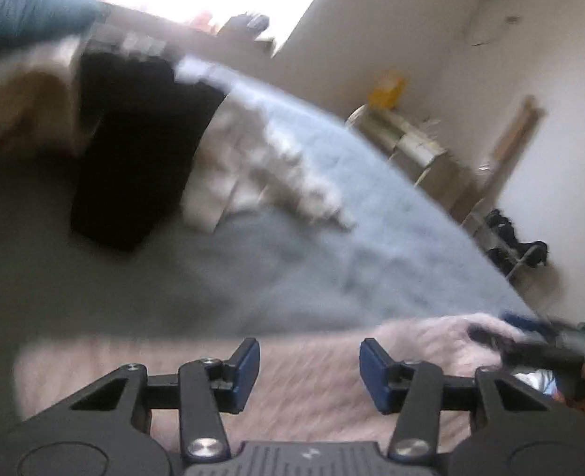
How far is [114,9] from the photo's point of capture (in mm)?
1514

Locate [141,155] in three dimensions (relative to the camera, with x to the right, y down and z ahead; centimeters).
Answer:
(-15.1, -8.5, 32.6)

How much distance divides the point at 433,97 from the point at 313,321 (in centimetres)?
268.7

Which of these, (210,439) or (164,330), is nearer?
(210,439)

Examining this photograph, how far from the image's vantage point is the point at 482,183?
2035mm

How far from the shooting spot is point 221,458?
58 mm

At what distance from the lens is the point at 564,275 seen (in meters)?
1.597

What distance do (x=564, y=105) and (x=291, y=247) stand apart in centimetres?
232.7

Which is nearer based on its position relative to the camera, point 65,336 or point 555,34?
point 65,336

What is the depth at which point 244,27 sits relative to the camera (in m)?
1.976

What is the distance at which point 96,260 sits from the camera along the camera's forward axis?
0.269m

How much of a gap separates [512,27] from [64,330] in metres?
3.060

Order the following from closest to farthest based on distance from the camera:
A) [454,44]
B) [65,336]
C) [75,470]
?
[75,470] < [65,336] < [454,44]

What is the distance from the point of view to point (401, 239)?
0.679 metres

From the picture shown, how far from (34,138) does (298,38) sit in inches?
83.18

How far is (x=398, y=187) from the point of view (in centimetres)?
109.8

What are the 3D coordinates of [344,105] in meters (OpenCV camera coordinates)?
(0.360, -0.953, 2.383)
